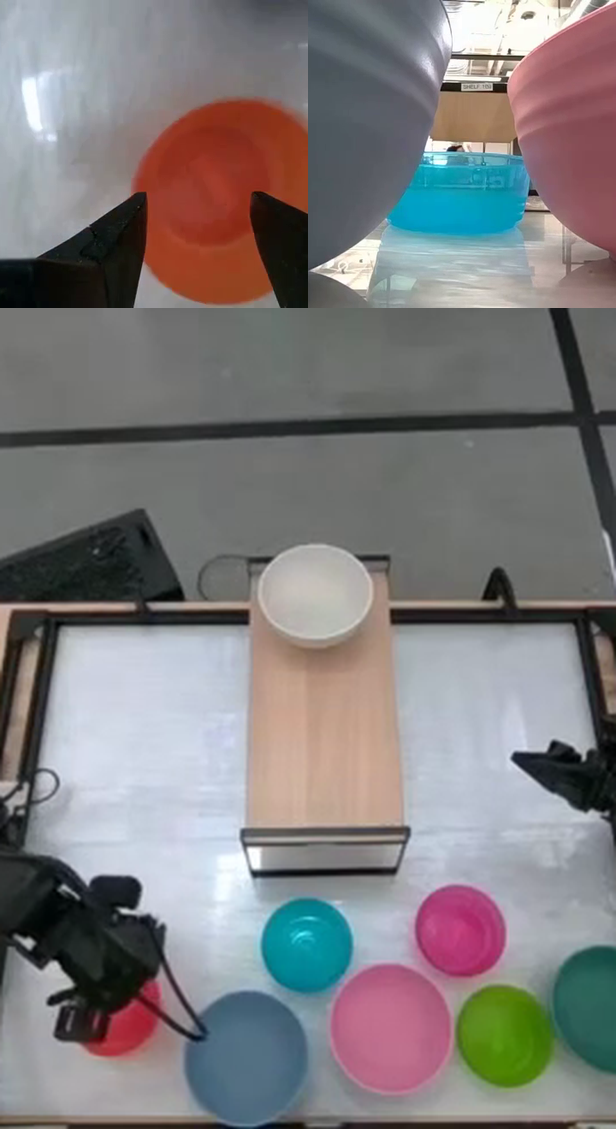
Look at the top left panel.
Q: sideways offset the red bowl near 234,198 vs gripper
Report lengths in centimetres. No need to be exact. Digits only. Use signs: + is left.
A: -3
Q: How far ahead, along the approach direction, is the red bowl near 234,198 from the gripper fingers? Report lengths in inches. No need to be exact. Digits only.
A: 3
